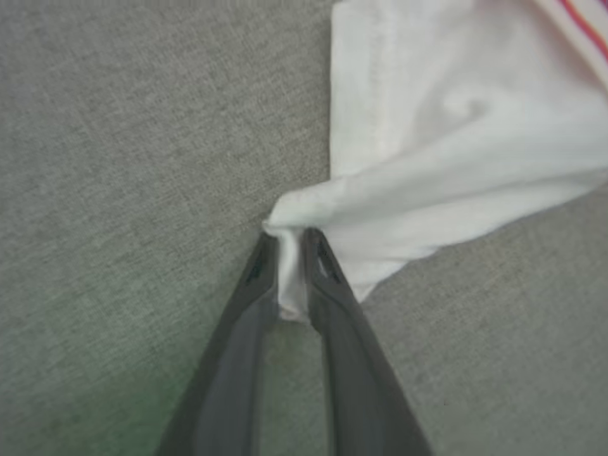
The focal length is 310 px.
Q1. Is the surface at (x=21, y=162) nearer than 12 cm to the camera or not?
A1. Yes

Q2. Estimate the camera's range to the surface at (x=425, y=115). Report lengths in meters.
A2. Around 0.098 m

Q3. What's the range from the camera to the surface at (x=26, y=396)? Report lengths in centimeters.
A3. Around 7.9 cm

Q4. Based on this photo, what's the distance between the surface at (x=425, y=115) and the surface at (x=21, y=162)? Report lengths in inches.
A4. Around 4.7 in

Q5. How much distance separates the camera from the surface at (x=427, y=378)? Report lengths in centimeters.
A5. Around 10.7 cm

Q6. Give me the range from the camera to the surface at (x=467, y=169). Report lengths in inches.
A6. Around 3.7 in

